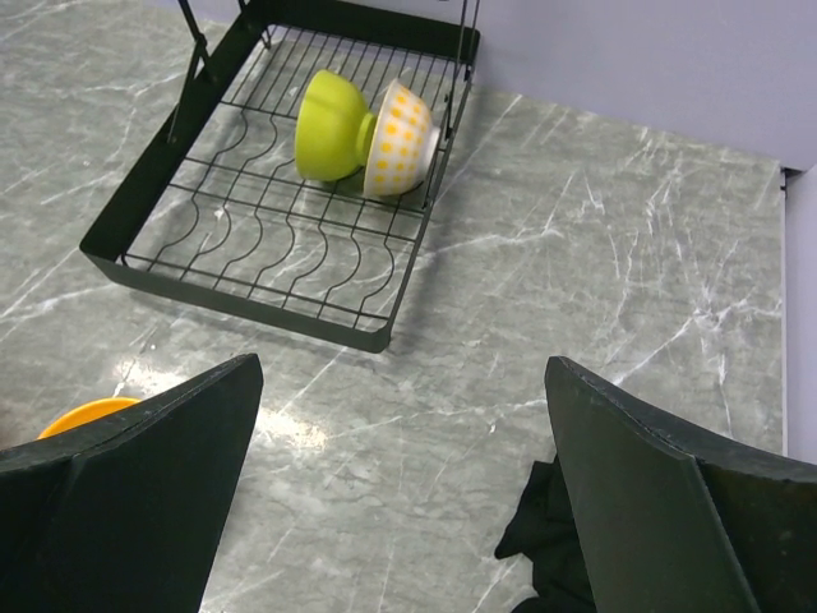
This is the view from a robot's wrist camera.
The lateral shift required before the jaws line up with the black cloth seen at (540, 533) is 0.101 m to the right.
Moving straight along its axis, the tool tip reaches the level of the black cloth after 0.032 m.
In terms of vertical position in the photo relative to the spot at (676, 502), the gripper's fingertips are further up.
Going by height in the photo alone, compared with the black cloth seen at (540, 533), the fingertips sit higher.
